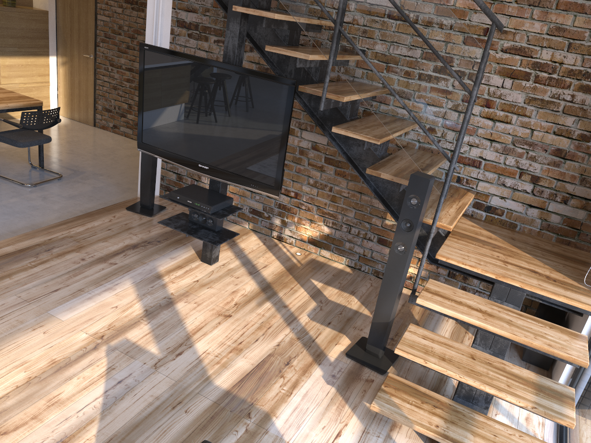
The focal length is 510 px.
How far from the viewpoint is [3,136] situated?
513cm

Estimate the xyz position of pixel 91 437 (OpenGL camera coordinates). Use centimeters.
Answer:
(-92, -94, -230)

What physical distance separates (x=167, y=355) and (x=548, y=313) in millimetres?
2524

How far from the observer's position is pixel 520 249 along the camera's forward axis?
328 centimetres

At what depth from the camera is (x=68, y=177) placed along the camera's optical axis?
5620mm

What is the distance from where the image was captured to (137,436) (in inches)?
92.4

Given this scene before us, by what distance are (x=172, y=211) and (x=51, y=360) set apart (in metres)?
2.21

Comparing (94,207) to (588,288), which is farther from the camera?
(94,207)

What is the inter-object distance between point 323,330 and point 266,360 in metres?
0.54

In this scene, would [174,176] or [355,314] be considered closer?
[355,314]

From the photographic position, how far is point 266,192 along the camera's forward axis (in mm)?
3347

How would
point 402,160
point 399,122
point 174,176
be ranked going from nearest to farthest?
point 399,122 → point 402,160 → point 174,176

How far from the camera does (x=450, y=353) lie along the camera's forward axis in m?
2.72

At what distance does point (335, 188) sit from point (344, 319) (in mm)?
1140

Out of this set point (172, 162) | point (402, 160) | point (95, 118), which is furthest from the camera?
point (95, 118)

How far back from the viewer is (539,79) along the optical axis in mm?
3282

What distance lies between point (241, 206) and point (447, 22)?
256 centimetres

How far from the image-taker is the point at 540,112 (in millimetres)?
3333

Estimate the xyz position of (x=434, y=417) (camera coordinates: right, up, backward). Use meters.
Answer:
(0.68, -0.93, -2.52)

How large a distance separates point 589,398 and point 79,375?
102 inches

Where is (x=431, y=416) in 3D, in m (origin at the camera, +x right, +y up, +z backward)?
(0.67, -0.93, -2.53)

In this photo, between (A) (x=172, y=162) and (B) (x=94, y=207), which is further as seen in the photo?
(B) (x=94, y=207)

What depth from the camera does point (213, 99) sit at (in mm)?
3311
